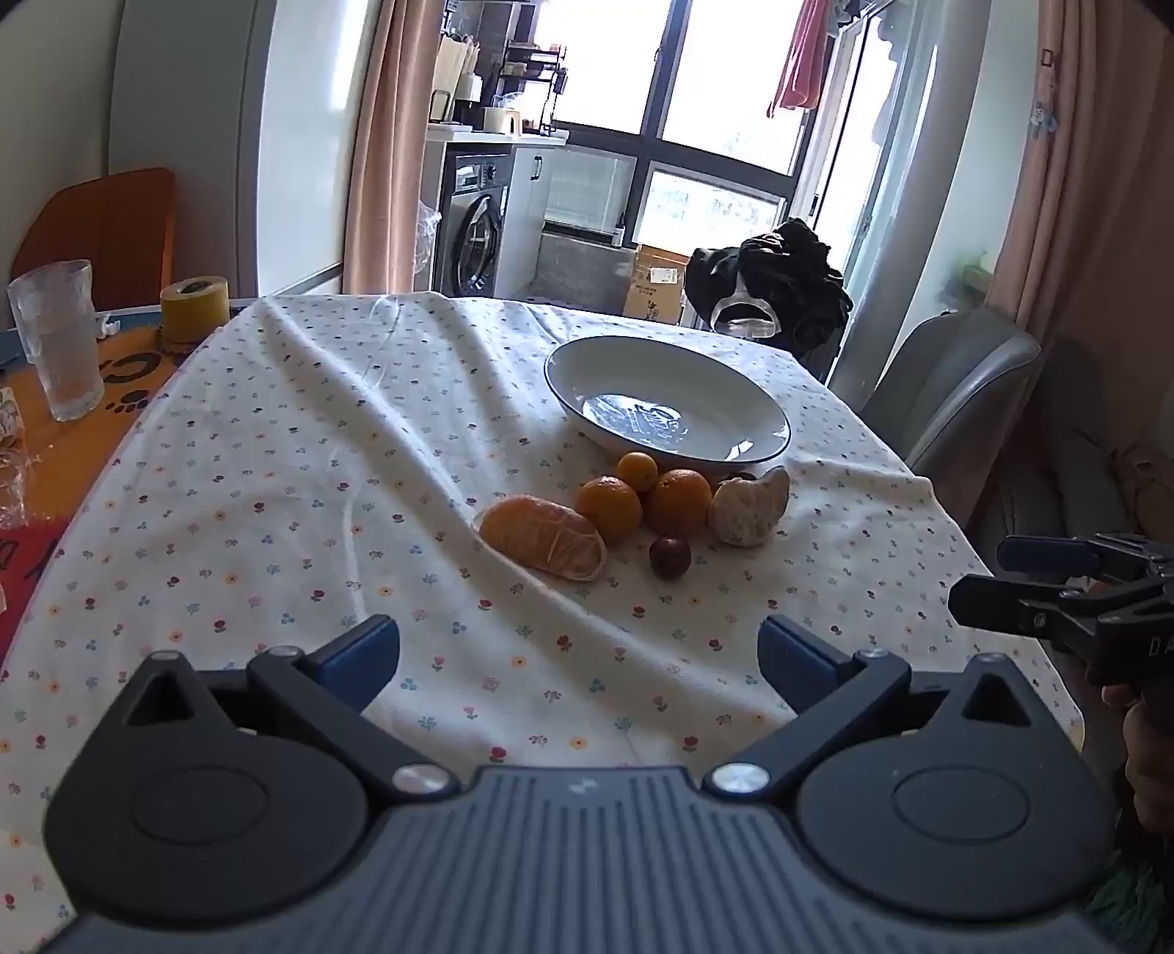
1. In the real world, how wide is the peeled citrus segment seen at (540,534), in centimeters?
The peeled citrus segment seen at (540,534): about 3.9 centimeters.
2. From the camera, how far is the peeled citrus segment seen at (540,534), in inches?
Close to 11.9 inches.
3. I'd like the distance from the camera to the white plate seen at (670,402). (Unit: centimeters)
It's roughly 48.3 centimeters from the lens.
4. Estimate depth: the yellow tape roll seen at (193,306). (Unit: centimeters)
42.5 centimeters.
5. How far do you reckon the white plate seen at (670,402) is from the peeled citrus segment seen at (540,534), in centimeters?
roughly 23.2 centimeters
